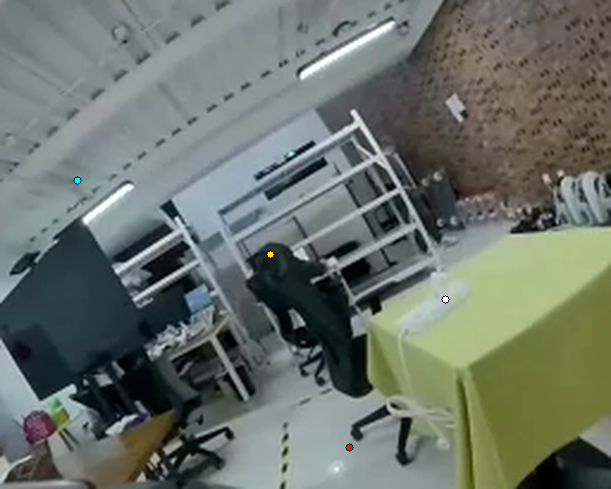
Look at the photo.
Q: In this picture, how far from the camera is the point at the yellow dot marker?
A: Approximately 1.65 meters.
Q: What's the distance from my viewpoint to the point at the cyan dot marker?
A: Approximately 3.58 meters.
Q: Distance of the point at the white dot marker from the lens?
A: Approximately 1.00 meters.
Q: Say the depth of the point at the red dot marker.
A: Approximately 1.82 meters.
